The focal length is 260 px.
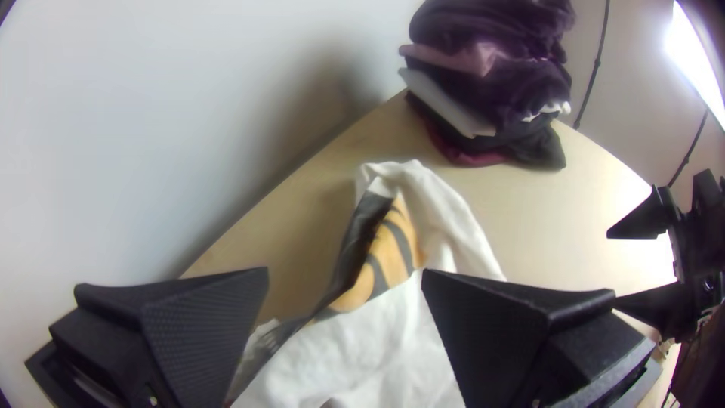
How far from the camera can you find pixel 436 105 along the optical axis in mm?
339

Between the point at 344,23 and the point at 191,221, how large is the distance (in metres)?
0.51

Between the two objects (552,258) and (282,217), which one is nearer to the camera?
(552,258)

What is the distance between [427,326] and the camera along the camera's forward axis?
19.2 centimetres

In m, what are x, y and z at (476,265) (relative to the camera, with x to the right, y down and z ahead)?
(0.127, 0.054, 0.222)

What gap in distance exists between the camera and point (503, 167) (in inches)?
13.18

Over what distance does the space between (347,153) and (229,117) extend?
21.5 centimetres

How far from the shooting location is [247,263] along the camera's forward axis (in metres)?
0.33

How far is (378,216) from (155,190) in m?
0.37

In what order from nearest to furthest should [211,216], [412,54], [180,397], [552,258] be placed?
[180,397], [552,258], [412,54], [211,216]

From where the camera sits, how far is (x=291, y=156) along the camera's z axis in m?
0.54

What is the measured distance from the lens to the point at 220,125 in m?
0.40

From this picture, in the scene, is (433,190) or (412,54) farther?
(412,54)

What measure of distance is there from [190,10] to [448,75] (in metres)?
0.38

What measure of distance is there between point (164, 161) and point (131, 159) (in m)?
0.06

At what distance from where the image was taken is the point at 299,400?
14.7 cm

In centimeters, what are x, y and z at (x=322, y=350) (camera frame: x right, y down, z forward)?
(-1.6, 10.5, 17.3)

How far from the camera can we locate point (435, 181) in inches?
10.36

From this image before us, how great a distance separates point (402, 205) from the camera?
261 millimetres

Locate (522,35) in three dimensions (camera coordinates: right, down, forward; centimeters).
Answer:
(24.3, -23.6, 23.0)

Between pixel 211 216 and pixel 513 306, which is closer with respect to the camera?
pixel 513 306

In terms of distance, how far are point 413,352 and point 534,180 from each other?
12.05 inches

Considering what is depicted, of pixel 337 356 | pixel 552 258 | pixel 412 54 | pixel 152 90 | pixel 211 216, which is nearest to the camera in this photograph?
pixel 337 356
